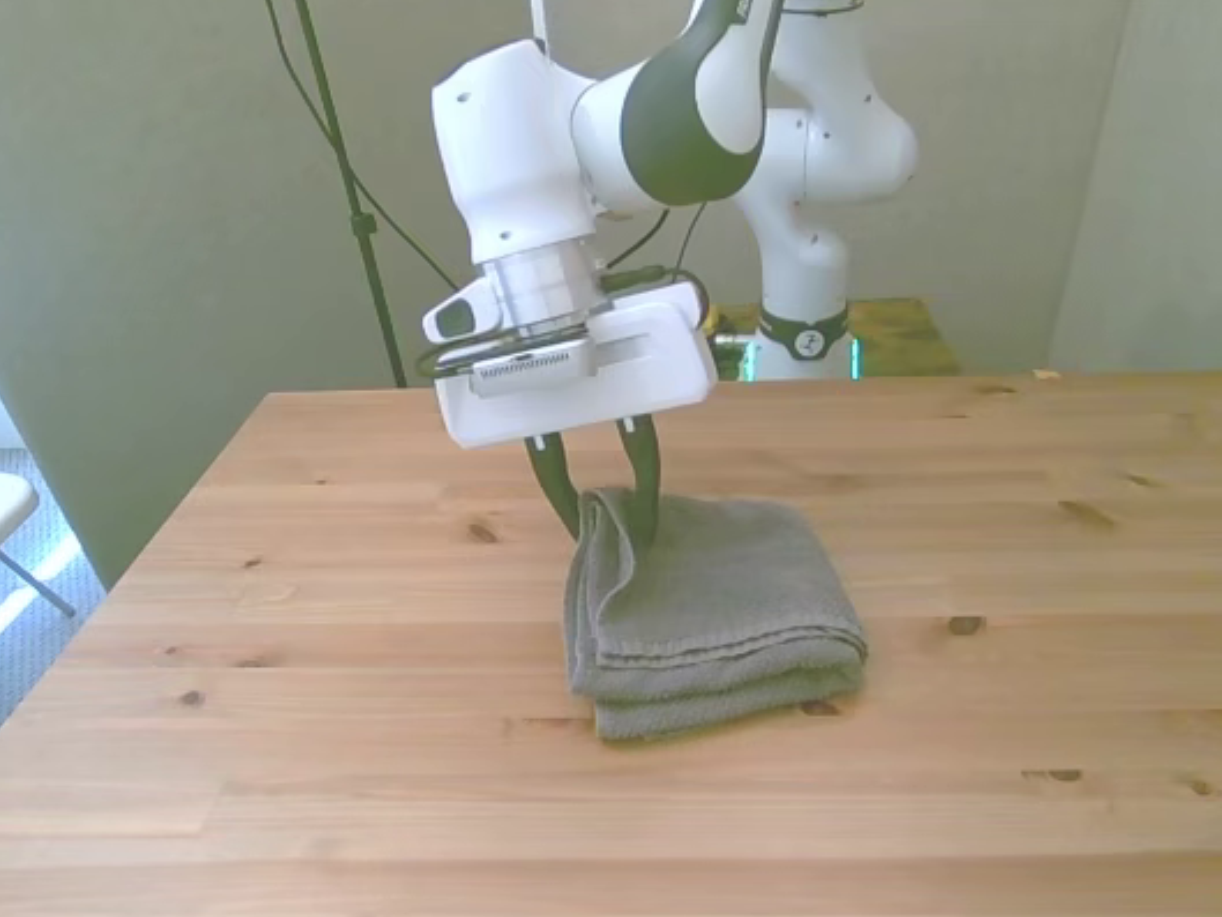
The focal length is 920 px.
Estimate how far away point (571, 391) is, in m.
0.636
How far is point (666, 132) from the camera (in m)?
0.560
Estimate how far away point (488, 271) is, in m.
0.600
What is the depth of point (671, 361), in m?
0.612
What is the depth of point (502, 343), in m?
0.631
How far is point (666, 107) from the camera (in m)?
0.556
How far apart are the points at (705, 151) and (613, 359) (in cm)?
14.8
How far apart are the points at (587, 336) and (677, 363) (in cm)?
6.5
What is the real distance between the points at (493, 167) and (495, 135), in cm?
1.9
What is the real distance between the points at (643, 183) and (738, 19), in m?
0.121
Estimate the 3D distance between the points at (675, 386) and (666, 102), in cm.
17.9
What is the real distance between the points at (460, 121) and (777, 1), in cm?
23.4
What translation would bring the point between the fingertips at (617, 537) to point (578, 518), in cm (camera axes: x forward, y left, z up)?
0.6, 3.0, 1.3
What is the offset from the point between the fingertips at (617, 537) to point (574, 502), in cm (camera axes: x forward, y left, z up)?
0.3, 3.3, 2.6
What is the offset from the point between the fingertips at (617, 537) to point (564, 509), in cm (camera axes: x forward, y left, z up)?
-0.9, 3.9, 2.1
